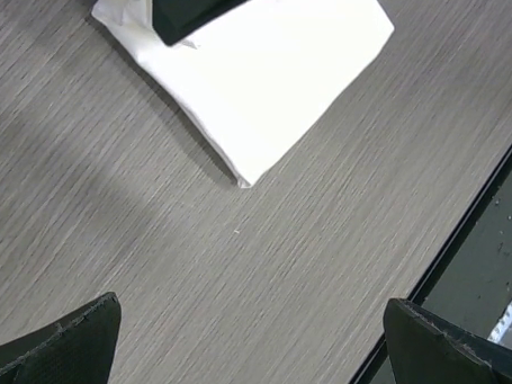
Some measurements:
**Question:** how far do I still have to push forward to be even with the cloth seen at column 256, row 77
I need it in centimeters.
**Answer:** About 17.8 cm, forward only.

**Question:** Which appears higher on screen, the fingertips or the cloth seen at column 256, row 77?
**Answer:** The cloth seen at column 256, row 77 is higher in the shot.

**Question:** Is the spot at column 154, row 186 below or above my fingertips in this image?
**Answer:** In the image, the spot at column 154, row 186 is above the fingertips.

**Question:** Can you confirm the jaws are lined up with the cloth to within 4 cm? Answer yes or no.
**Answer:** yes

